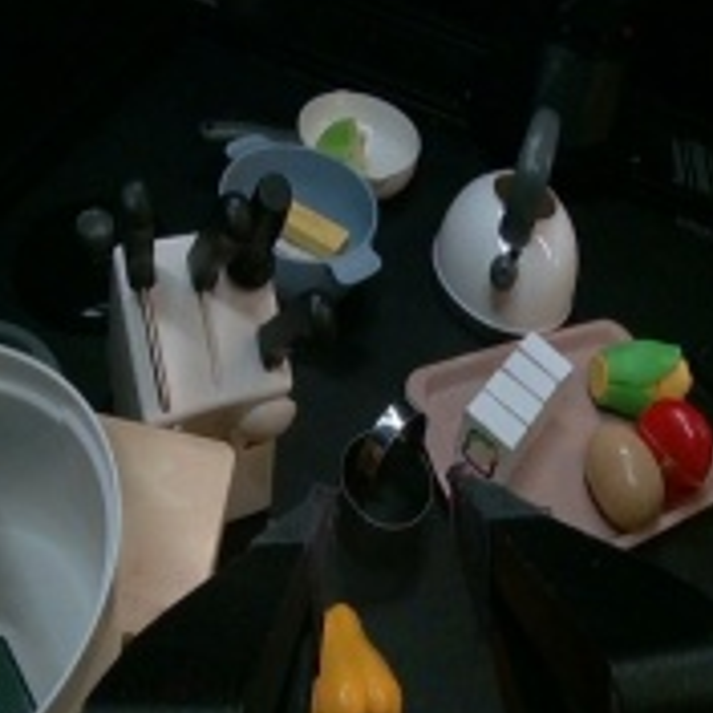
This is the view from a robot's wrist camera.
At which pixel can you see a silver kettle, and how far away, in mm?
[512, 245], 535 millimeters
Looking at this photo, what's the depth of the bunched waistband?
I don't see any bunched waistband in this image.
What's the camera's distance to point [74, 172]?
609 millimeters
